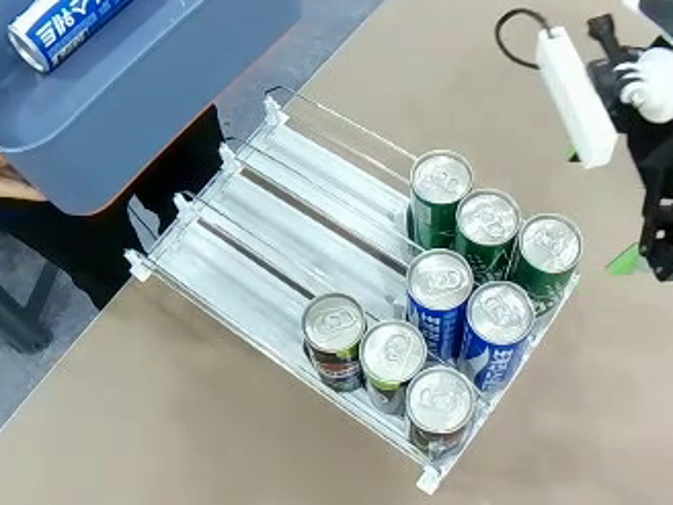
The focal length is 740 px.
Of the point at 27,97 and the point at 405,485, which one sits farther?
the point at 405,485

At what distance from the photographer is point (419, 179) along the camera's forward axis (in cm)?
60.7

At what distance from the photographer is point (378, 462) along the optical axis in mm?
645

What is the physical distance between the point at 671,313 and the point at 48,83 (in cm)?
61.3

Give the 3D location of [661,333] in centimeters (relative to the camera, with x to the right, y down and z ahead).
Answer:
(31.9, 7.5, 67.1)

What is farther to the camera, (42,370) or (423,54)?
(42,370)

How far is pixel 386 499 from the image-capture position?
0.631 m

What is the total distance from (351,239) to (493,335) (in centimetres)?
23.8

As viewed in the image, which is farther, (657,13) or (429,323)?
(429,323)

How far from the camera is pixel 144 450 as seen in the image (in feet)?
2.188

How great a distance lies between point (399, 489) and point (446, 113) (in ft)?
1.324

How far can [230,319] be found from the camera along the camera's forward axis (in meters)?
0.712

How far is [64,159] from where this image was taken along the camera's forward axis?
468 mm

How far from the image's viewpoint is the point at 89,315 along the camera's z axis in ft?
5.648

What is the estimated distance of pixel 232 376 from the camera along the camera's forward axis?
69.2 centimetres

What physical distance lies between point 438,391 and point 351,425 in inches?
5.79

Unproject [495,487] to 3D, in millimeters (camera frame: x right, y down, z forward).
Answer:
(145, 207, 626)
